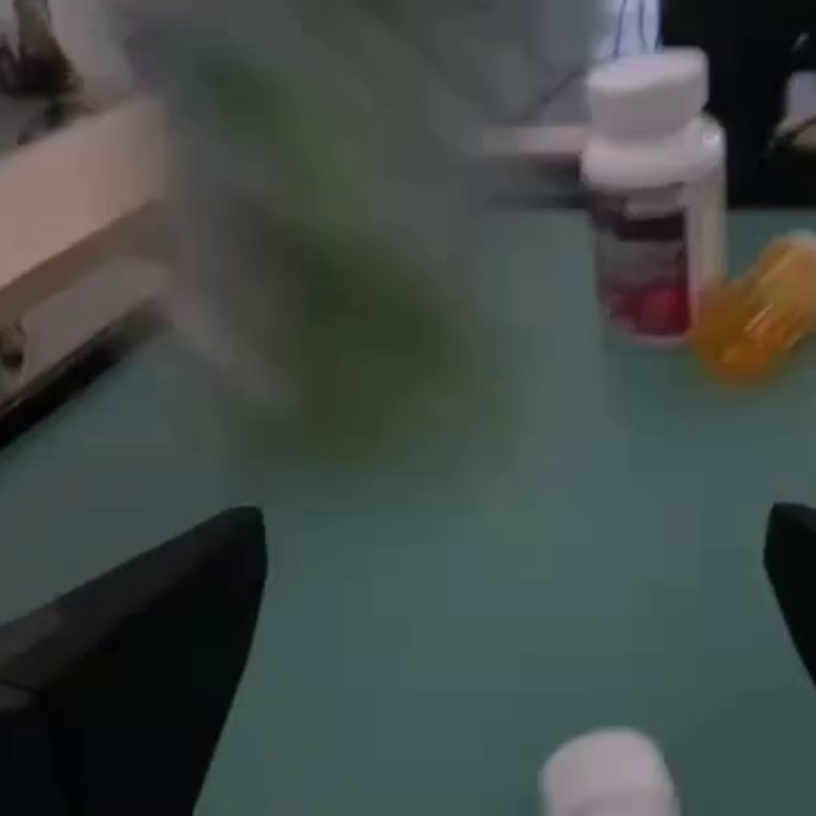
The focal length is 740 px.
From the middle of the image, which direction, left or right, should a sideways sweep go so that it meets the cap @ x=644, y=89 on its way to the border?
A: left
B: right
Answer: B: right
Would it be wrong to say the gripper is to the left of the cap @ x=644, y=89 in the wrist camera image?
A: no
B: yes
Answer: A: no
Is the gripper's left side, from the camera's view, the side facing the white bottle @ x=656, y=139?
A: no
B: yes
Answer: A: no
